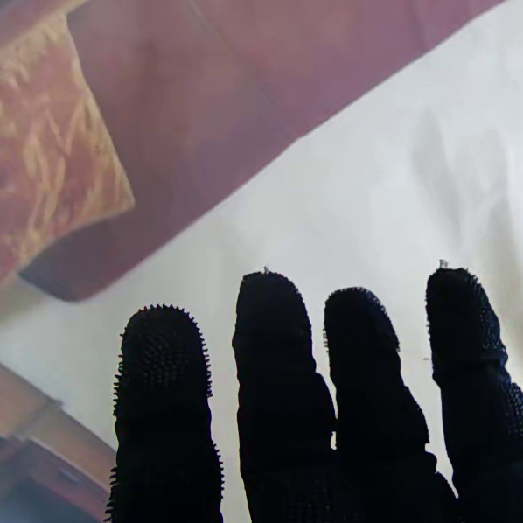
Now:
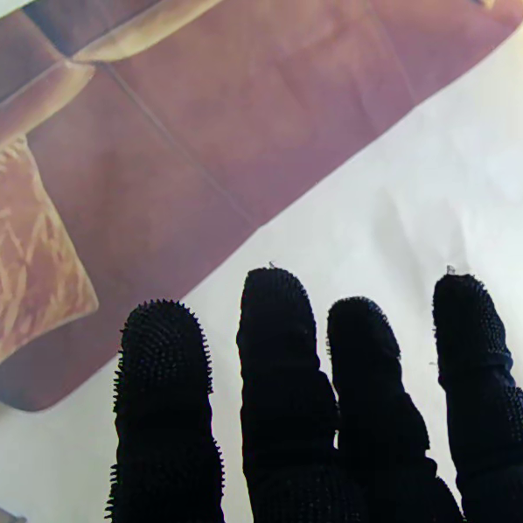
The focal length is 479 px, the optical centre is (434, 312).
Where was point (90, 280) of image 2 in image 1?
[127, 176]
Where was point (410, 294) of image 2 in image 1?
[447, 224]
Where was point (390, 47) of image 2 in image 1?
out of view
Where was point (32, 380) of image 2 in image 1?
[70, 271]
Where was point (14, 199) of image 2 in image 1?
[54, 85]
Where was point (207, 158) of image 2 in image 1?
[249, 59]
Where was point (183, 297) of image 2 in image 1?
[217, 204]
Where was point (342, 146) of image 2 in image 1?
[389, 58]
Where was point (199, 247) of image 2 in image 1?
[236, 153]
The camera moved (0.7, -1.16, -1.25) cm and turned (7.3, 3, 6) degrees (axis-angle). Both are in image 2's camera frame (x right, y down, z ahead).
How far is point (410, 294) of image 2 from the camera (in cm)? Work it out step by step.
In image 1: (447, 224)
Lens distortion: small
With the camera's turn undone = (447, 224) rotated by (-7.3, -3, -6) degrees = (416, 286)
Shift in y = 286 - 294 = -8 px, too small to triangulate
Depth ≈ 86.9 cm
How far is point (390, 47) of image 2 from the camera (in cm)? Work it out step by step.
In image 1: out of view, so can't triangulate
Depth ≈ 76.9 cm
